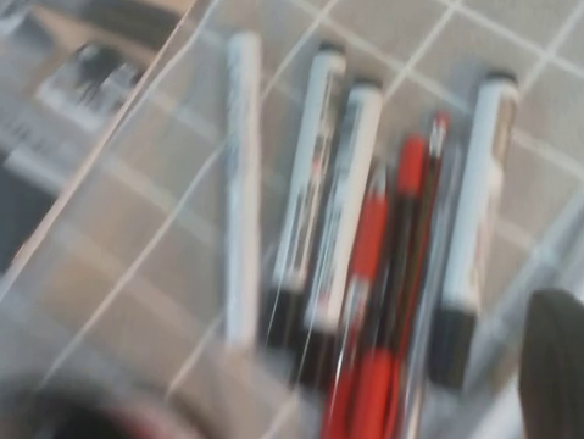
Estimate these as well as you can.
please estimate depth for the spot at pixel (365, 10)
342 millimetres
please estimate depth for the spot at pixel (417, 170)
318 millimetres
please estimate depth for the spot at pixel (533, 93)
324 millimetres
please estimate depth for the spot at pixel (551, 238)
313 millimetres
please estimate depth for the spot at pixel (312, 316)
308 millimetres
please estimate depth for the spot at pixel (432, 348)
305 millimetres
